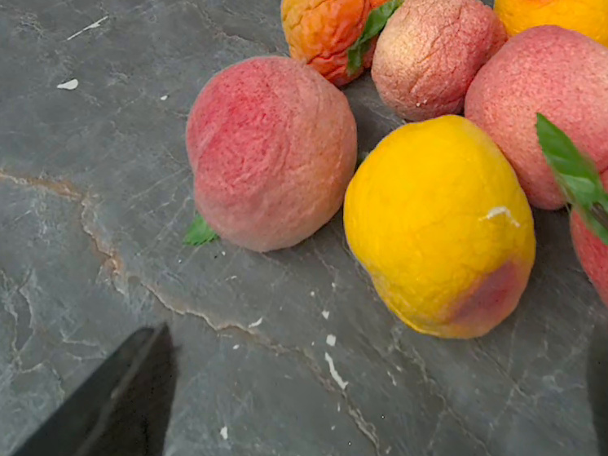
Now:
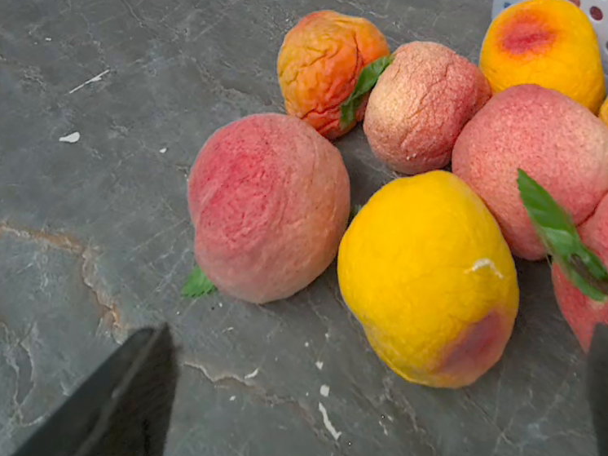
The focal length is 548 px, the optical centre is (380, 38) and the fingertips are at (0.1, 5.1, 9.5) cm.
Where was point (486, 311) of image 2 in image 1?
[501, 261]
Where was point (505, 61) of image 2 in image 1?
[523, 3]
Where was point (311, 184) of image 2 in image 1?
[315, 129]
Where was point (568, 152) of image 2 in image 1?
[591, 95]
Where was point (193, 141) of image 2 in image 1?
[194, 87]
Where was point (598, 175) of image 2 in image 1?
out of view
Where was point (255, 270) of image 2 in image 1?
[257, 217]
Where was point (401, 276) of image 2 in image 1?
[410, 224]
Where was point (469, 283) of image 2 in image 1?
[483, 231]
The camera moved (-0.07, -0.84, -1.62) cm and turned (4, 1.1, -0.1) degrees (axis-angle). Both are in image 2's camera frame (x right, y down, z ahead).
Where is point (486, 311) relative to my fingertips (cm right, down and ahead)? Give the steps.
Match in image 1: (501, 261)
Lens distortion: small
With the camera's turn undone = (501, 261) rotated by (-4, -1.1, 0.1) degrees = (493, 306)
Disparity in x = 493 - 486 = 7 px, too small to triangulate
Depth by eye ≈ 19.1 cm
Right of the camera ≈ 3.7 cm
Down from the camera ≈ 8.9 cm
From the fingertips = (right, down, depth) - fingertips = (3.7, 8.9, 19.1) - (0.1, 5.1, 9.5) = (3.6, 3.8, 9.6) cm
Would closing now pinch that exact spot? no
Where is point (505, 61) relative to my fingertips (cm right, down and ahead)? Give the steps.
Match in image 1: (523, 3)
Lens distortion: small, but non-square pixels can throw off triangulation
Depth by eye ≈ 28.8 cm
Right of the camera = (x - centre x) * depth / focal length = (505 - 380) * 28.8 / 548 = 6.6 cm
Down from the camera = (y - centre y) * depth / focal length = (61 - 38) * 28.8 / 548 = 1.2 cm
From the fingertips = (right, down, depth) - fingertips = (6.6, 1.2, 28.8) - (0.1, 5.1, 9.5) = (6.5, -3.9, 19.3) cm
Would closing now pinch that exact spot? no
